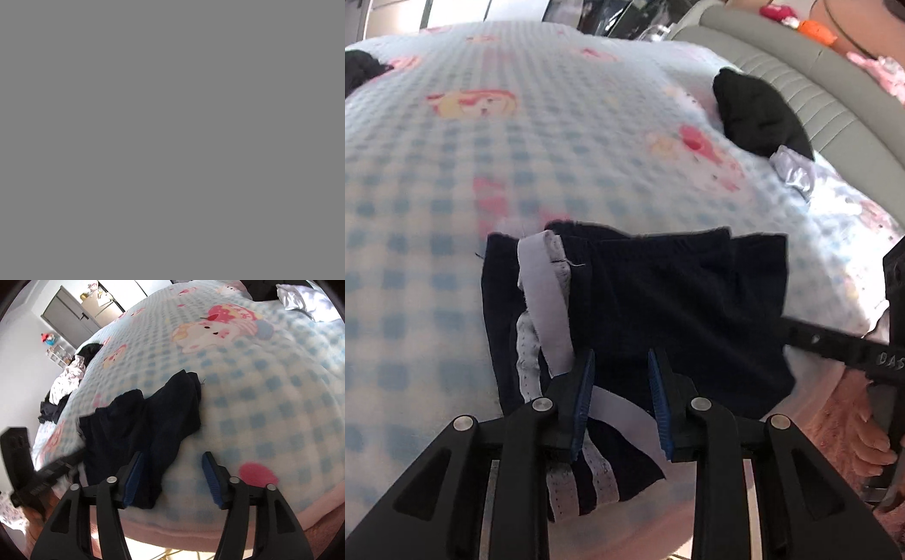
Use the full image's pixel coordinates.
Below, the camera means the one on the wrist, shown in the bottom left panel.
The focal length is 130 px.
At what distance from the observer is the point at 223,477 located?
7.6 cm

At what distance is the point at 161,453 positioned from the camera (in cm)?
12.0

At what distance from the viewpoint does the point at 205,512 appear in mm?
88

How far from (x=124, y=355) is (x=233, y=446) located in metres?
0.348

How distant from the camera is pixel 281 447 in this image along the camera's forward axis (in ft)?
0.253

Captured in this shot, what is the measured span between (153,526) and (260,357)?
0.732 feet

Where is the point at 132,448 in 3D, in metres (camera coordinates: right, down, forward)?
(-0.040, 0.029, 0.130)

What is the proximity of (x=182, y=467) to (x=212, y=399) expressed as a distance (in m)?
0.071

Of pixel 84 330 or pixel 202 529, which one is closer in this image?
pixel 202 529

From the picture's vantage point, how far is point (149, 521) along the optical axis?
4.37 inches

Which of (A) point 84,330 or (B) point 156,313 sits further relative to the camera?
(A) point 84,330

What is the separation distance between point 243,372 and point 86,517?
17.9 cm

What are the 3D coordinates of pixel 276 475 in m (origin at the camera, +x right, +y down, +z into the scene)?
(0.082, 0.043, 0.072)

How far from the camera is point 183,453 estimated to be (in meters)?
0.118

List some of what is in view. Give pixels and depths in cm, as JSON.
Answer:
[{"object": "shorts", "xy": [140, 426], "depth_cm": 13.9}]

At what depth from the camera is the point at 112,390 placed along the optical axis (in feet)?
0.784

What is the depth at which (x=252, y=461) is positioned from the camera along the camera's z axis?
87mm

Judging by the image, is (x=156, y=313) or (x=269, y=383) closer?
(x=269, y=383)
